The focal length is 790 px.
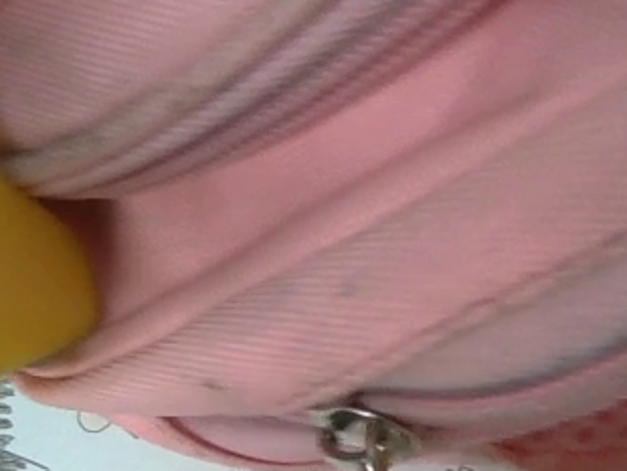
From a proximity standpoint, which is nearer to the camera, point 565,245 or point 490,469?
point 565,245

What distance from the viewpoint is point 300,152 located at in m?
0.109

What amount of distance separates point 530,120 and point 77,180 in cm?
6.2

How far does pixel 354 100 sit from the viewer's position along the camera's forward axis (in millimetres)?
106

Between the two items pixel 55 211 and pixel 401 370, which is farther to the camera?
pixel 55 211

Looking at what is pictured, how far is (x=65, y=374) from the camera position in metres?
0.117

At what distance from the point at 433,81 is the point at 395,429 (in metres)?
0.047

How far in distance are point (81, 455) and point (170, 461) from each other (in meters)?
0.022

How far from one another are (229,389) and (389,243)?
0.030 metres

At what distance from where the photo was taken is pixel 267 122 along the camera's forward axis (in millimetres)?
107

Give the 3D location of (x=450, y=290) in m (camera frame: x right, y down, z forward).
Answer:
(0.017, 0.007, 0.095)

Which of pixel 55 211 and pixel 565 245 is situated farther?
pixel 55 211

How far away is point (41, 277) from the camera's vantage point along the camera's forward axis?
106mm

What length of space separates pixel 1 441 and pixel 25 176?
0.091 meters

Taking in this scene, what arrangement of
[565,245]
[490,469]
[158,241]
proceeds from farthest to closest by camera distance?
1. [490,469]
2. [158,241]
3. [565,245]

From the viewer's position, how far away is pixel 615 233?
0.089 metres

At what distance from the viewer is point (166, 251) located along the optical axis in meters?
0.115

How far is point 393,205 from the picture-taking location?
0.328 feet

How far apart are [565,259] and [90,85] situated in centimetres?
6.6

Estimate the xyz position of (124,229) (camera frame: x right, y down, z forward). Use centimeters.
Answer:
(-2.7, -0.1, 11.8)

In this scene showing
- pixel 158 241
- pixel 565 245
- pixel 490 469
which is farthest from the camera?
pixel 490 469

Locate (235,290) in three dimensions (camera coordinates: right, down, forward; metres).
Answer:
(-0.010, 0.007, 0.106)

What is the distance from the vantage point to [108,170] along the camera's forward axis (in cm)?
11.1
